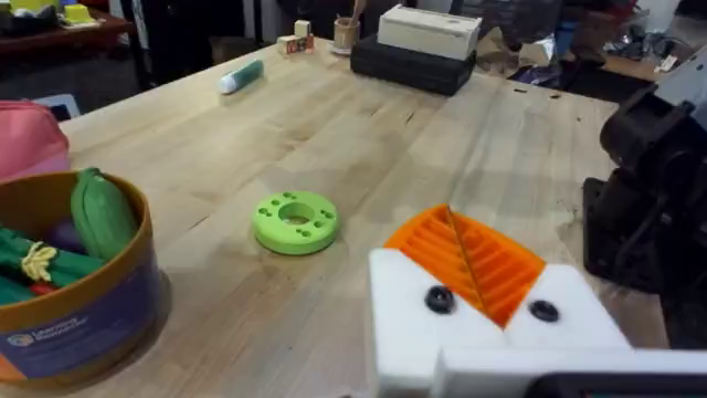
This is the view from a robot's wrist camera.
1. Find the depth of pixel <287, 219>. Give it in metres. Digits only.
0.435
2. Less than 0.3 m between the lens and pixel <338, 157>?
Nope
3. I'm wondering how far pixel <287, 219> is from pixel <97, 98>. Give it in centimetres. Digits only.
287.1
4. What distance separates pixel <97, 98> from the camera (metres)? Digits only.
2.693
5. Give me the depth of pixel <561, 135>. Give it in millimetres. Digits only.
685
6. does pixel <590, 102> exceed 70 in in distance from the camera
Nope
